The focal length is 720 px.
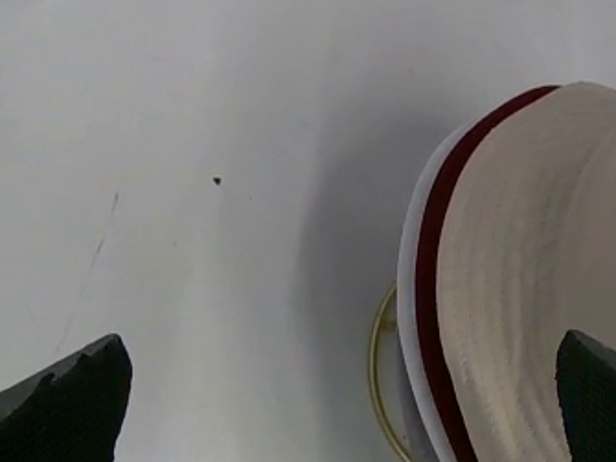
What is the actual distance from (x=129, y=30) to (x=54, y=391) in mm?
295

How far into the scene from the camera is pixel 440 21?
491mm

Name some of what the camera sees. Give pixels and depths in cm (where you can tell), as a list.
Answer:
- gold wire stand (381, 367)
- white hat (407, 289): 30.3 cm

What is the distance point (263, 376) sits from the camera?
14.37 inches

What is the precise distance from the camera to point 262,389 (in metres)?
0.36

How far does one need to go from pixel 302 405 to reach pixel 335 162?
0.14m

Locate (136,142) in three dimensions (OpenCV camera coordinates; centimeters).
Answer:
(-8.4, -4.3, 36.2)

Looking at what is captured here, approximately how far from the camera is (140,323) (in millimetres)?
341

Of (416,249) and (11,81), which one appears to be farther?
(11,81)

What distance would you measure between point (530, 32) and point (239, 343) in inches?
13.29

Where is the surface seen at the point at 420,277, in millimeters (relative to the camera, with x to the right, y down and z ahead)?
(47, 19, 299)

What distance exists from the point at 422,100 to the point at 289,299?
16.8 centimetres

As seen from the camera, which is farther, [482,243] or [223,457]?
[223,457]

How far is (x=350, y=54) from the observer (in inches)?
17.45

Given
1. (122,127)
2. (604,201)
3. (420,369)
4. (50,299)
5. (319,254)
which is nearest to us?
(604,201)

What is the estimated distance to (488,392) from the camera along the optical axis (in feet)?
0.88

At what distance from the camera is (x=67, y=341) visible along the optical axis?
32.3 cm

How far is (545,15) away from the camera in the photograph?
0.55 meters
